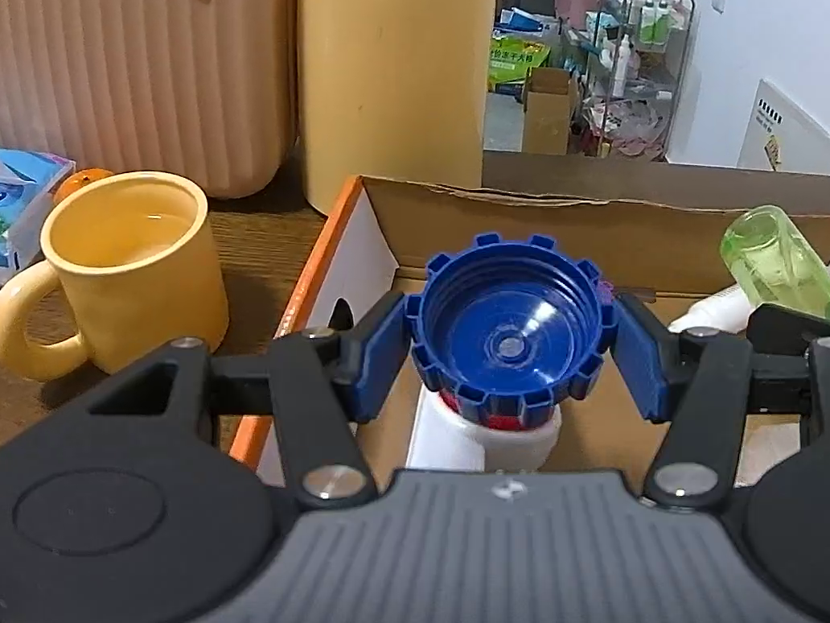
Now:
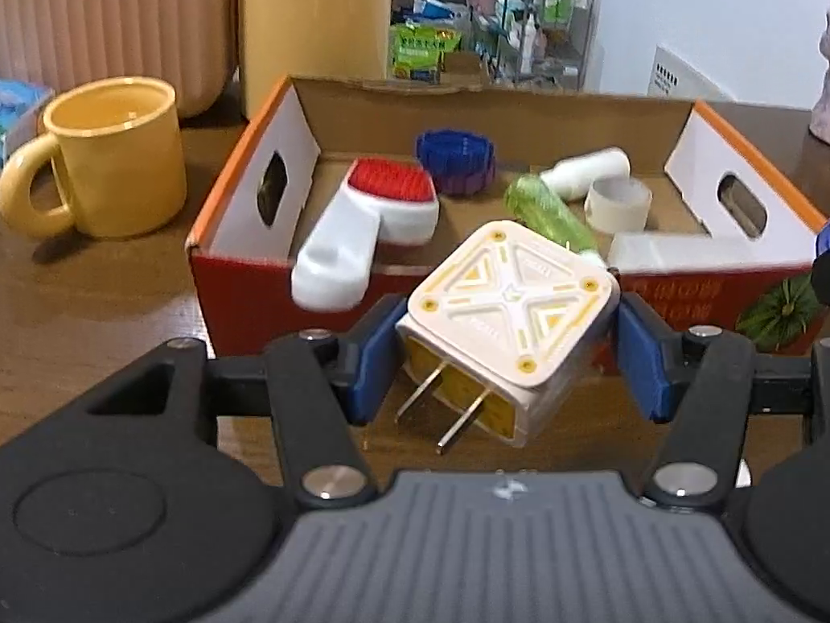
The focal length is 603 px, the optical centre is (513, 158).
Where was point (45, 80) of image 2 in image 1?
[66, 145]
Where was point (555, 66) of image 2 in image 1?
[648, 89]
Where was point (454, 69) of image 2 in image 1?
[543, 87]
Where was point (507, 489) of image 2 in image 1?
on the gripper
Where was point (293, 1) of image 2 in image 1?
[366, 68]
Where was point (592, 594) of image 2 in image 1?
on the gripper
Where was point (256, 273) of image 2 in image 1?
hidden
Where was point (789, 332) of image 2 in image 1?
out of view
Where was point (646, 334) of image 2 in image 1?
on the gripper
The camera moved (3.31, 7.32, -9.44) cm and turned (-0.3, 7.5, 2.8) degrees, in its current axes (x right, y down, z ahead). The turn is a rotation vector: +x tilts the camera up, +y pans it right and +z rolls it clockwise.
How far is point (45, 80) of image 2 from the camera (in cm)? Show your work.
Same point in image 1: (66, 145)
Lens distortion: too large to triangulate
Depth ≈ 40.7 cm
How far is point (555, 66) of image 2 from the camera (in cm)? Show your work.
Same point in image 1: (648, 89)
Lens distortion: small
With the camera's turn undone = (648, 89) rotated by (0.3, -7.5, -2.8) degrees = (564, 83)
Shift in y = 83 - 66 = 17 px
Pixels from centre = 83 - 158 = -75 px
Depth = (focal length · move down - pixels from centre · move ahead) / shift = (603 · 7.32 - (-75) · (-9.44)) / 17 = (4413.96 - 708) / 17 = 3705.96 / 17 = 218.0 cm
